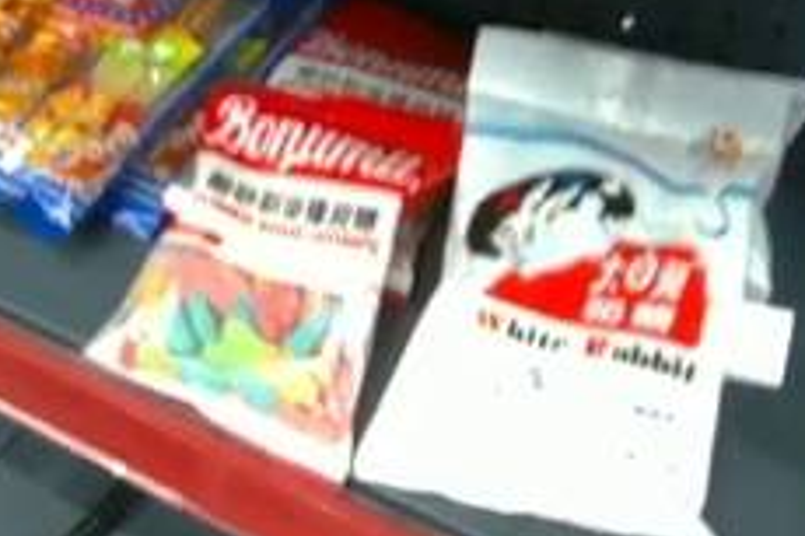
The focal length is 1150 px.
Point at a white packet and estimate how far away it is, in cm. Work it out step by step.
Position in the image: (593, 317)
Edges: (444, 254), (784, 322)
Apparent span = √((784 - 444)² + (322 - 254)²) = 347 px
Physical span ≈ 14.1 cm
Depth = focal length · physical span / apparent span = 1150 · 14.1 / 347 = 46.7 cm
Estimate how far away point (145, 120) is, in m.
0.575
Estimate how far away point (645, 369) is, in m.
0.455
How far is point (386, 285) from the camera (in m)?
0.505
